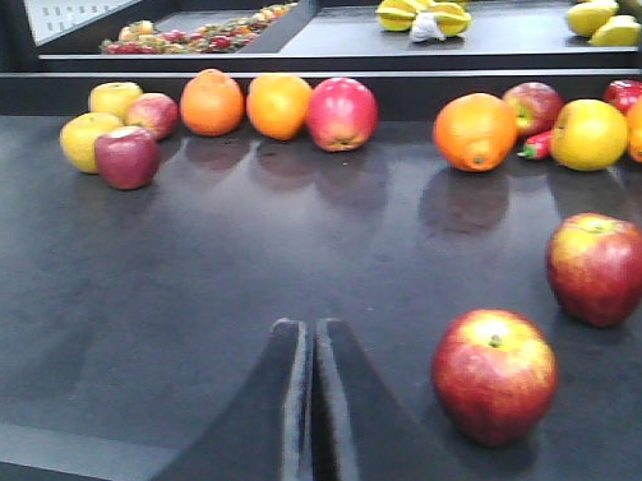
[INFO] straight-line distance the surface at (x=440, y=83) to the surface at (x=444, y=467): 88 centimetres
[INFO] the surface at (x=241, y=114) camera depth: 95 centimetres
[INFO] depth reading for the surface at (x=495, y=180): 75 centimetres
[INFO] the surface at (x=440, y=83) camera distance: 90 centimetres
[INFO] farther from lens, the surface at (x=56, y=403) or the surface at (x=382, y=41): the surface at (x=382, y=41)
[INFO] the surface at (x=444, y=467) camera range: 7 centimetres
